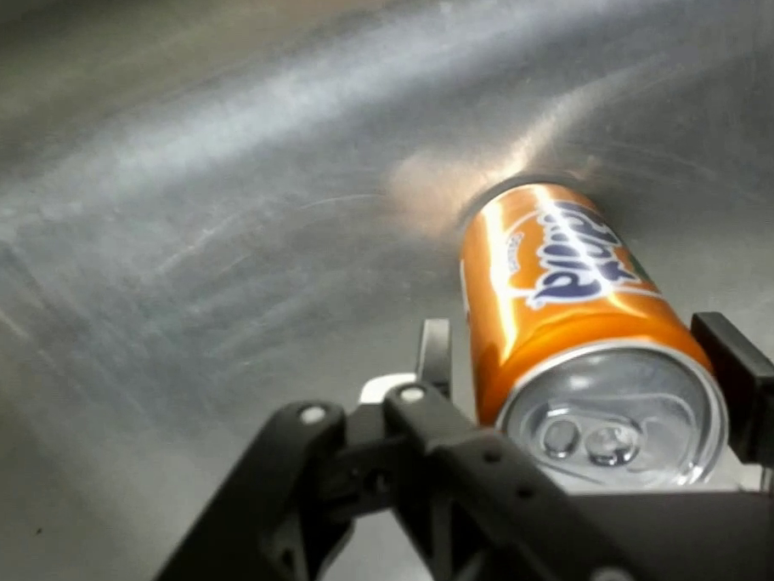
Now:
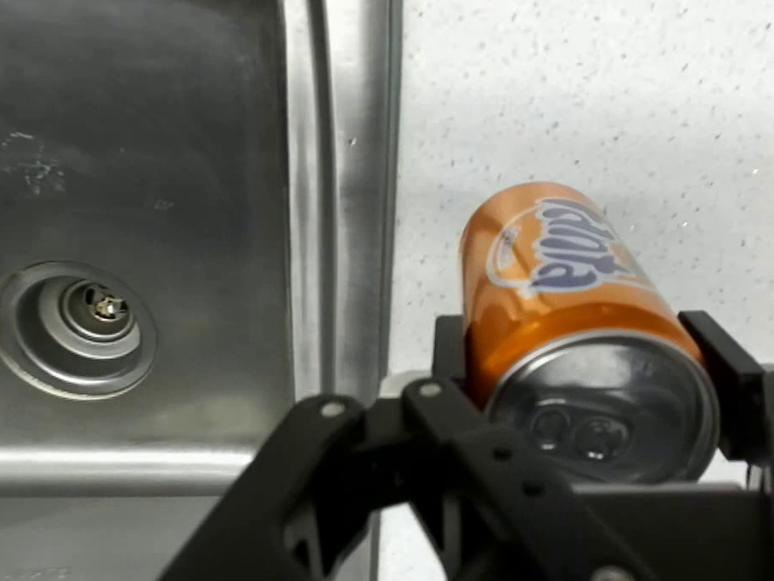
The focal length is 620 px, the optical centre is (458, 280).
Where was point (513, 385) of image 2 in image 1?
moved
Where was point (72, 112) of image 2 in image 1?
hidden
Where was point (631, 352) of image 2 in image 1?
moved
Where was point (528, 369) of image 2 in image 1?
moved
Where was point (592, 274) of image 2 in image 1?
moved
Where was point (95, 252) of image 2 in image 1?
hidden
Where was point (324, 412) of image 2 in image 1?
on the gripper
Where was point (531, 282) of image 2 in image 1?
moved
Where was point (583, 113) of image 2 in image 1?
out of view
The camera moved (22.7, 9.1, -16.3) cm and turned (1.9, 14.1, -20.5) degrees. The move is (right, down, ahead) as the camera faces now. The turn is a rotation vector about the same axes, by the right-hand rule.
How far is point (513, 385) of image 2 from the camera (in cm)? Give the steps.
Match in image 1: it moved, so can't triangulate
Depth by eye ≈ 13.6 cm
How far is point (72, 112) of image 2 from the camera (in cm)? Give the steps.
Match in image 1: hidden, so can't triangulate
Depth by eye ≈ 39.1 cm
